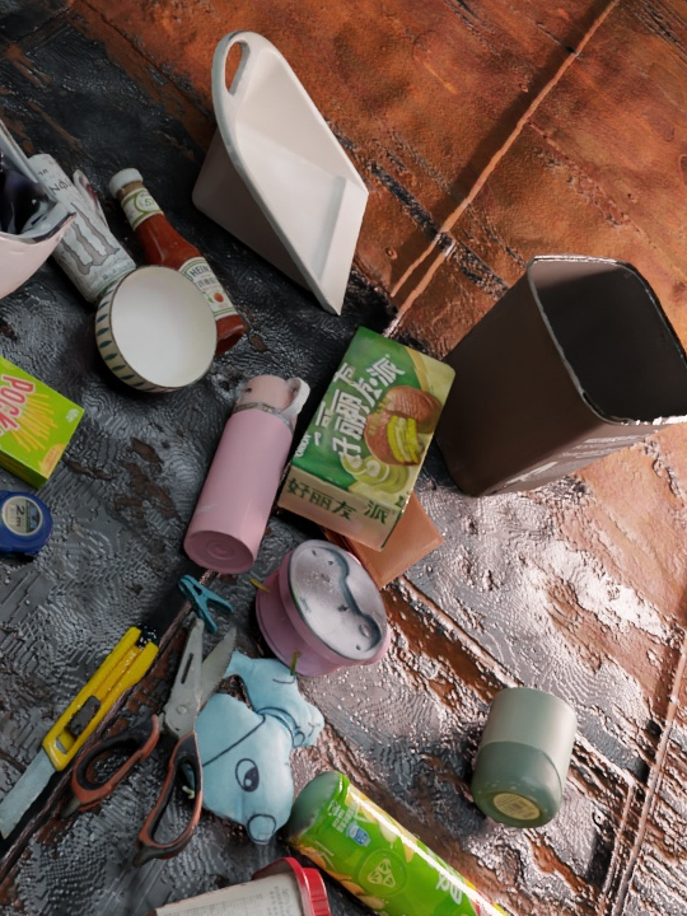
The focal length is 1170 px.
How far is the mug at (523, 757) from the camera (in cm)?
108.7
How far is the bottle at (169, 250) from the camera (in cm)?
115.6
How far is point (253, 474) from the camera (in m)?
1.039
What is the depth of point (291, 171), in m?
1.194
